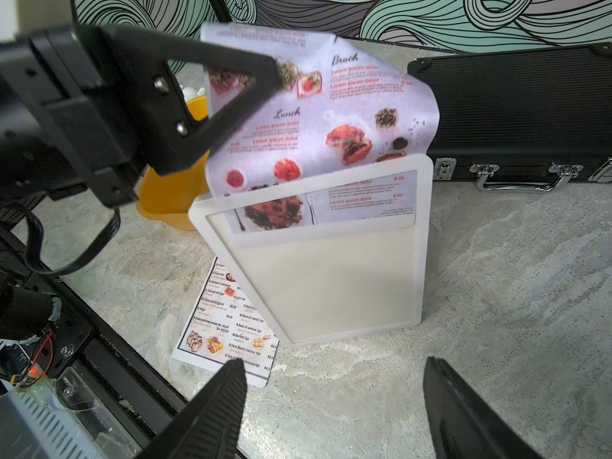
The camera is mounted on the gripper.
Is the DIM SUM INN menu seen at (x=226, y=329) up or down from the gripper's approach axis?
For pointing at the DIM SUM INN menu seen at (x=226, y=329), the required vertical shift in the gripper's frame is down.
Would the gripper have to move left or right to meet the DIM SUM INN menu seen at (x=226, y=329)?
Left, judging by the image.
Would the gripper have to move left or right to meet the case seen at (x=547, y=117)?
Right, judging by the image.
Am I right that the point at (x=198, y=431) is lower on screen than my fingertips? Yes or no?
Yes.
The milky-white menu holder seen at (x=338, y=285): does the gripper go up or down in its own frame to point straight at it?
In gripper coordinates, pointing straight at the milky-white menu holder seen at (x=338, y=285) requires the gripper to move down.
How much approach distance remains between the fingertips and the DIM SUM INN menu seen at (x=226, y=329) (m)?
The DIM SUM INN menu seen at (x=226, y=329): 0.187 m.
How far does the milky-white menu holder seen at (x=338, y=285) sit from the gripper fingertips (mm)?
144 mm in a straight line.
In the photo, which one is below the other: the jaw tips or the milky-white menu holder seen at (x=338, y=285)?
The jaw tips appear below the milky-white menu holder seen at (x=338, y=285) in the photo.
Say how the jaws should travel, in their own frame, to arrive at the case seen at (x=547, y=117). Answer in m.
In the end effector's frame, the offset from the fingertips to the case seen at (x=547, y=117) is 0.289 m to the right, 0.058 m up and 0.307 m forward.
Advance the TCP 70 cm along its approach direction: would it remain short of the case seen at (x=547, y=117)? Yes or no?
No.
